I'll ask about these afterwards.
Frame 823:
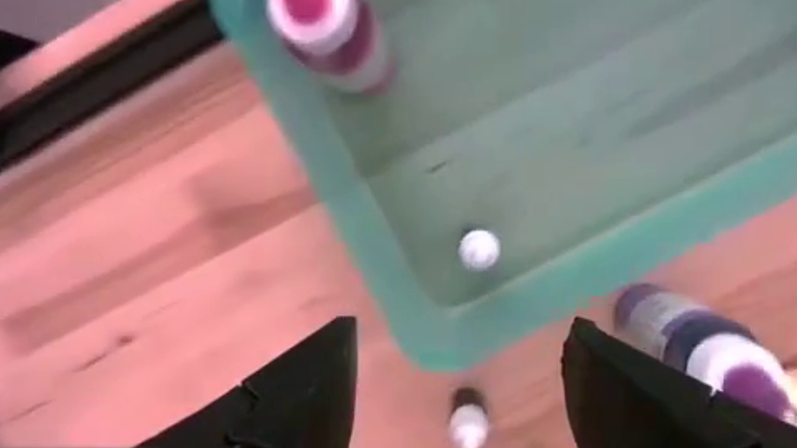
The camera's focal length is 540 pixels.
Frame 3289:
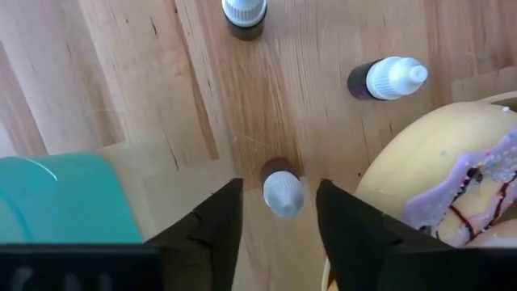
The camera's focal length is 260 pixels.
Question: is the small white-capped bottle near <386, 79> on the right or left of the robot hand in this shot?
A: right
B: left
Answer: A

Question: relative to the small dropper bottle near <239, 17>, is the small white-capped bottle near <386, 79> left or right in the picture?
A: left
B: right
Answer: B

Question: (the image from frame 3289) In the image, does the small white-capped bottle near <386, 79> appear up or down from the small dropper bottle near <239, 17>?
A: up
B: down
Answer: B

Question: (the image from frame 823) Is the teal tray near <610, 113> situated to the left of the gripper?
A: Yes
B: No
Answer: B

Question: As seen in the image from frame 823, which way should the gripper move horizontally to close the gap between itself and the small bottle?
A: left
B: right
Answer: A

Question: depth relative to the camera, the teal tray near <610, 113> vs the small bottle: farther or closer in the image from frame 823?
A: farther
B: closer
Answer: A

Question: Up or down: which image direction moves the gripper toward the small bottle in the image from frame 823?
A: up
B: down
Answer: A

